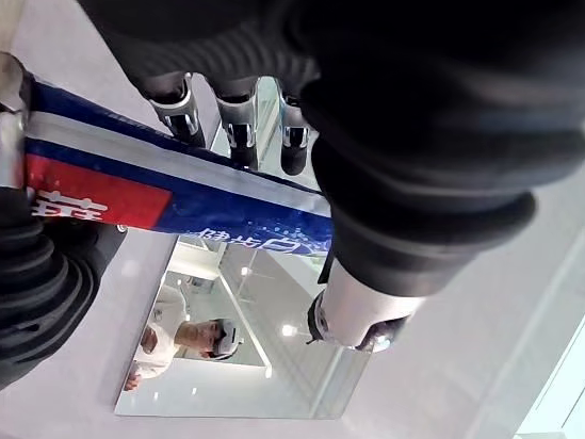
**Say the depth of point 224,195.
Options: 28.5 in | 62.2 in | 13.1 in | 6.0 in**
6.0 in

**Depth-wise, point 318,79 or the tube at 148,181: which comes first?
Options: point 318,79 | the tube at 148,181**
point 318,79

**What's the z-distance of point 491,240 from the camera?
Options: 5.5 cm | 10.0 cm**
10.0 cm

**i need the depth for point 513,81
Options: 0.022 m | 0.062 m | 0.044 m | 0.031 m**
0.062 m

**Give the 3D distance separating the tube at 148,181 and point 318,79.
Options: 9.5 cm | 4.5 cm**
9.5 cm

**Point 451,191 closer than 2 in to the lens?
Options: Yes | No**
No

